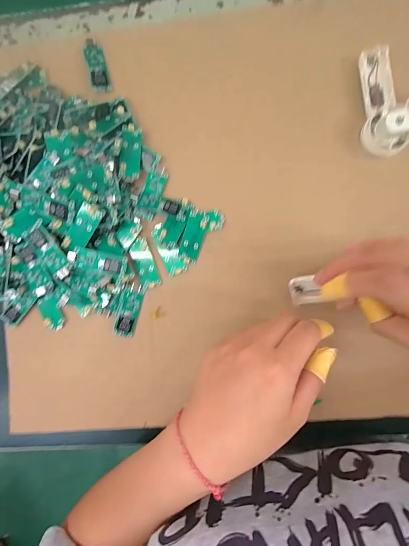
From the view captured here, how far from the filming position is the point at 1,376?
0.287 metres

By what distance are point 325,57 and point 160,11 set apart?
0.171 m

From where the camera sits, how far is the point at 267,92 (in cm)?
28.7

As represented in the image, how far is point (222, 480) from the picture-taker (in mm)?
176

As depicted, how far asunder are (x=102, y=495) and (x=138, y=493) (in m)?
0.048

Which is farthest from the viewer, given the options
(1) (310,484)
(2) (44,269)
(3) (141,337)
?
(3) (141,337)

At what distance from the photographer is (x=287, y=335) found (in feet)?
0.624

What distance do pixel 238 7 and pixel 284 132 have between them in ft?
0.420

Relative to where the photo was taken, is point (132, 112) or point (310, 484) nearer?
point (310, 484)

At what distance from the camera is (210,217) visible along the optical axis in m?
0.270

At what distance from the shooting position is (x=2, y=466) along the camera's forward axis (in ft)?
3.245

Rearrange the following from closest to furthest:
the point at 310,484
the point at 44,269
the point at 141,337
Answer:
the point at 310,484 → the point at 44,269 → the point at 141,337

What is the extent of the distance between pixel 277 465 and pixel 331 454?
0.045 meters

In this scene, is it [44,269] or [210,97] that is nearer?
[44,269]

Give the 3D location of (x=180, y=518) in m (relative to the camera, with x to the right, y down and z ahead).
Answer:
(-0.017, 0.171, 0.197)

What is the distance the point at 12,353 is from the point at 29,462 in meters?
1.030

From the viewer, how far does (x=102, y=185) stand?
10.08 inches

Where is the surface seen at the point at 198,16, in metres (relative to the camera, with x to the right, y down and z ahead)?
(-0.006, -0.256, 0.282)

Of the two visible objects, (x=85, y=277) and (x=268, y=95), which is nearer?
(x=85, y=277)

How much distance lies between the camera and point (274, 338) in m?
0.191

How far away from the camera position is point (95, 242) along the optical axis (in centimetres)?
26.9

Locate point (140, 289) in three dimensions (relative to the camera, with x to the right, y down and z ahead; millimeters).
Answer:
(-62, 16, 276)
